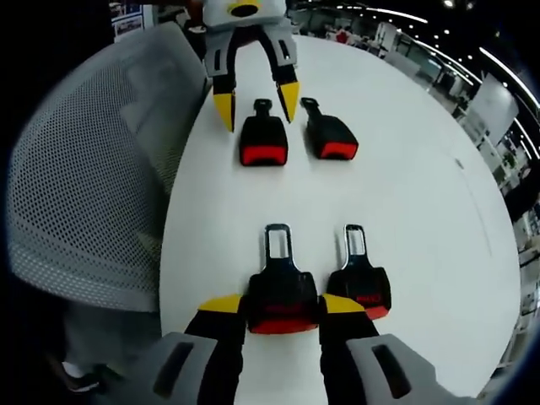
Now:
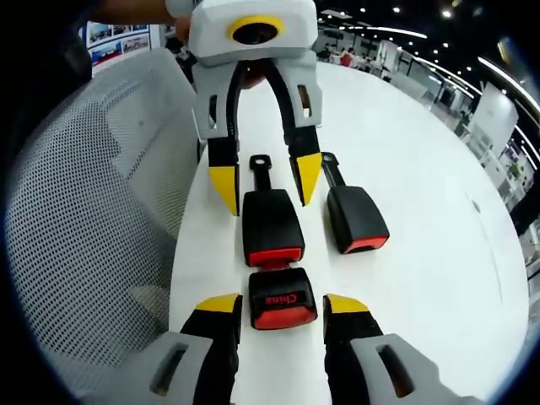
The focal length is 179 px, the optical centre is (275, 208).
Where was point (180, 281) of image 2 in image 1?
[182, 184]
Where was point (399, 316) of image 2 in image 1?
[380, 223]
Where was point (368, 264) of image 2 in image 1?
[344, 173]
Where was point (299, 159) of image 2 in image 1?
[282, 87]
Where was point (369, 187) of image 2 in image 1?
[347, 124]
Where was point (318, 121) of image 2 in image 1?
[294, 62]
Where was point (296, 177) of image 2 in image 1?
[279, 100]
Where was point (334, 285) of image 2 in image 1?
[314, 184]
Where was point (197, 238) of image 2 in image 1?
[199, 153]
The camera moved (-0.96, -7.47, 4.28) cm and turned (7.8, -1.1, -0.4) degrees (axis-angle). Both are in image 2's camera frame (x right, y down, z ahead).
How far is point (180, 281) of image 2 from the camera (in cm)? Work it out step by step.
Same point in image 1: (182, 184)
Lens distortion: too large to triangulate
Depth by eye ~ 14.8 cm
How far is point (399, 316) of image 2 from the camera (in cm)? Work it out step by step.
Same point in image 1: (380, 223)
Lens distortion: too large to triangulate
Depth by eye ~ 13.2 cm
